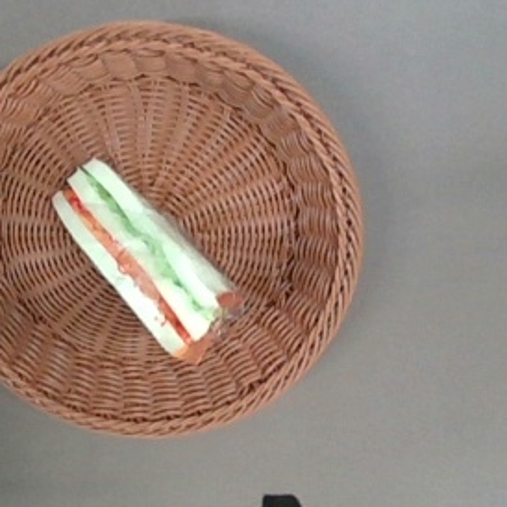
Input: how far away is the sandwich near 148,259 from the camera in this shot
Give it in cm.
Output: 44.5 cm.
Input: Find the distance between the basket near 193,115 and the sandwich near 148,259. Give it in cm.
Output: 11.4 cm.
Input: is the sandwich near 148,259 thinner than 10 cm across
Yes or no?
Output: Yes.
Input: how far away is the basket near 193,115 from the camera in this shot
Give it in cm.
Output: 49.3 cm.
